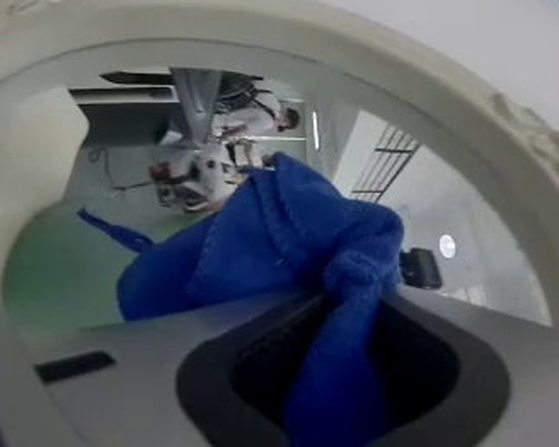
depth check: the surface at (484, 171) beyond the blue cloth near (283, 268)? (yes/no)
Yes

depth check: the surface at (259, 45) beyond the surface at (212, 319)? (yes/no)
Yes

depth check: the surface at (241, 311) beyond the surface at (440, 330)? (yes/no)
Yes

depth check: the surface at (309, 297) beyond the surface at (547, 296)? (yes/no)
No

